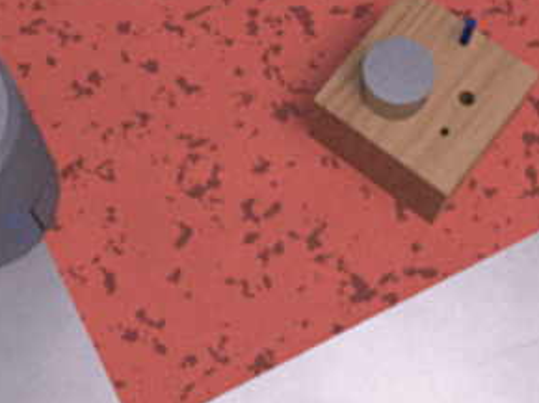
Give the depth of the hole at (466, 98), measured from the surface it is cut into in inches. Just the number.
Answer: 0.5
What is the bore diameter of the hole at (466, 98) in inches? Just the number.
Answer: 0.3
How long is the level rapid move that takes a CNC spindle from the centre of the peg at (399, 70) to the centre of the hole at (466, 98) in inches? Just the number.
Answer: 1.2
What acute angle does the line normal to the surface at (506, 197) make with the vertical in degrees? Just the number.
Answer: 0
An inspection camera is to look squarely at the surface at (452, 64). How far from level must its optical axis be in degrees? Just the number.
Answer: 90
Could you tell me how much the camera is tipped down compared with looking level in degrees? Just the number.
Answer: 73
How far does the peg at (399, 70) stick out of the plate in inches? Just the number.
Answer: 0.8
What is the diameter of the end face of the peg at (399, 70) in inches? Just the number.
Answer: 1.2
